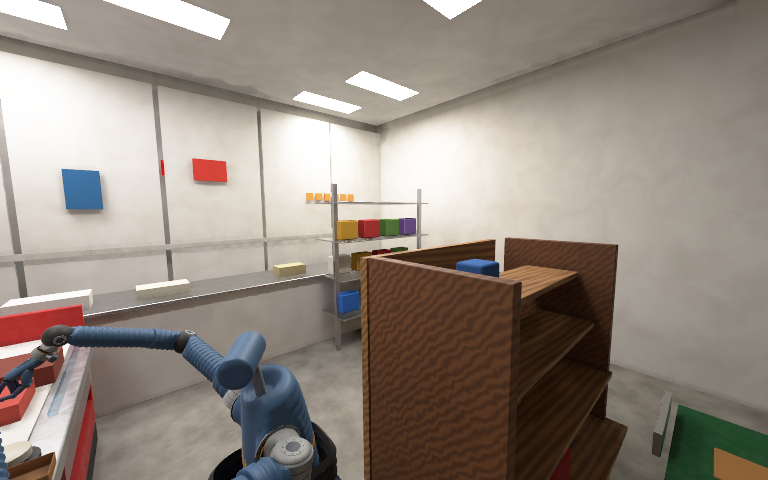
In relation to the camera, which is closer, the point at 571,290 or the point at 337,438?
the point at 571,290

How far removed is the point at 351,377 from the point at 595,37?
4585 millimetres

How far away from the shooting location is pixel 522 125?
13.266ft

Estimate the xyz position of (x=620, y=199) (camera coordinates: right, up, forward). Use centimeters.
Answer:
(269.6, 46.2, 330.0)

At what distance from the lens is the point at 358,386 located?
10.072 feet

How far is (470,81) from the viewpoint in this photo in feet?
13.75

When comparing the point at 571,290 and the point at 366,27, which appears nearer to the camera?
the point at 571,290

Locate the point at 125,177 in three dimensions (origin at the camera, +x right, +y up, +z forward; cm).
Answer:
(-323.6, 78.2, 362.3)

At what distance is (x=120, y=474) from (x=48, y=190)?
310.9 centimetres

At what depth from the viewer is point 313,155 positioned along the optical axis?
5.27m

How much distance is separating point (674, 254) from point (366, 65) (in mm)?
4080

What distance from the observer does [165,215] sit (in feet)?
13.16

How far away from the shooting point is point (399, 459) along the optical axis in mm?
1397

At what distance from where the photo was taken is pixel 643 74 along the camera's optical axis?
3079mm

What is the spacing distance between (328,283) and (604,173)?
3.73m

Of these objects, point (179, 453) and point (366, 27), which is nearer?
point (179, 453)

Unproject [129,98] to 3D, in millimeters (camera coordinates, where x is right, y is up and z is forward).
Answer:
(-3162, 1758, 3596)

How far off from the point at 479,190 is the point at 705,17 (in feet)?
9.00

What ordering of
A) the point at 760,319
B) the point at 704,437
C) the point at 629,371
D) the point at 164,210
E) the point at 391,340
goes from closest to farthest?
the point at 391,340 → the point at 704,437 → the point at 760,319 → the point at 629,371 → the point at 164,210

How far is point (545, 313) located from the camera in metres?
2.14

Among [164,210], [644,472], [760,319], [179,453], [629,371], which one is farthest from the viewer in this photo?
[164,210]

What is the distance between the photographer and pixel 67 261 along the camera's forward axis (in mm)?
3347

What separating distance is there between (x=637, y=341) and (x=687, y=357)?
1.300 feet
